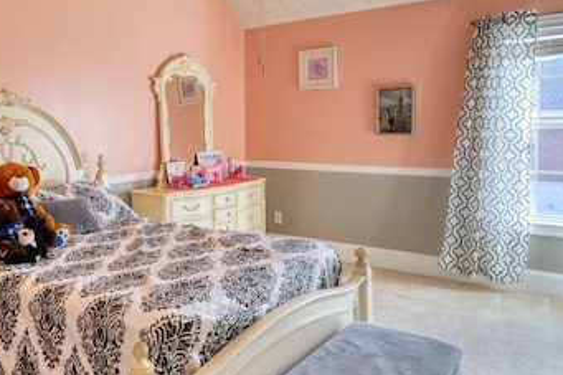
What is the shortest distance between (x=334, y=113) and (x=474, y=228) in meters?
1.57

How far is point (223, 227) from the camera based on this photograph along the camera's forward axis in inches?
174

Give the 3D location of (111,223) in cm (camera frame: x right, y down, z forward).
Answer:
(-108, 23, 309)

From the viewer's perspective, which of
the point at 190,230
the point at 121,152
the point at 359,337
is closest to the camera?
the point at 359,337

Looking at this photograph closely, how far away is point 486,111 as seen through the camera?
4191 millimetres

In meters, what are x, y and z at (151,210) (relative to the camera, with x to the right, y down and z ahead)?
(-1.05, 0.18, 3.93)

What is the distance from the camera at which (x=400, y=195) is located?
4.78m

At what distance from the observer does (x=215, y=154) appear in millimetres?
4689

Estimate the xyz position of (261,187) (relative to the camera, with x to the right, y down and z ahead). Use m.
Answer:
(-0.22, -0.01, 4.94)

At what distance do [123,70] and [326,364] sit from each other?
2840mm

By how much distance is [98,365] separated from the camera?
1.69 meters

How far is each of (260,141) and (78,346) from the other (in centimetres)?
390

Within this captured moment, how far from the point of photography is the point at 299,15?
4977 mm

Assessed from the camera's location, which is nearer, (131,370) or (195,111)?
(131,370)

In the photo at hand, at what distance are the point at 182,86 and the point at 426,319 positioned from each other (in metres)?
2.69

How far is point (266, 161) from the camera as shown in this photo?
546 centimetres

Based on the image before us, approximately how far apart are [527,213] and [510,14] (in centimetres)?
150

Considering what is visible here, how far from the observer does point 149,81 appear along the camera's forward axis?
416 cm

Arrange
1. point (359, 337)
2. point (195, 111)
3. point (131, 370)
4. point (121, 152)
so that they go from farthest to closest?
point (195, 111) > point (121, 152) > point (359, 337) > point (131, 370)

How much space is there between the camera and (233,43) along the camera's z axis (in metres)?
5.23

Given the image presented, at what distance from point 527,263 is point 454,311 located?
2.68 ft

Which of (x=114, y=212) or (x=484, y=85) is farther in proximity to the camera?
(x=484, y=85)

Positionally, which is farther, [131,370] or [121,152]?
[121,152]
